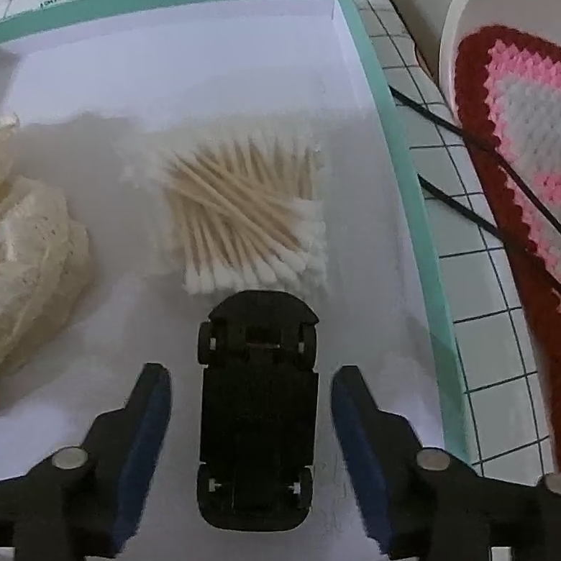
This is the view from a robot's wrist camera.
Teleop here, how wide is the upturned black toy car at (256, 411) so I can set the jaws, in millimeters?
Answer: That'd be about 27mm.
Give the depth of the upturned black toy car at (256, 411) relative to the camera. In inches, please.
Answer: Somewhere near 3.9in.
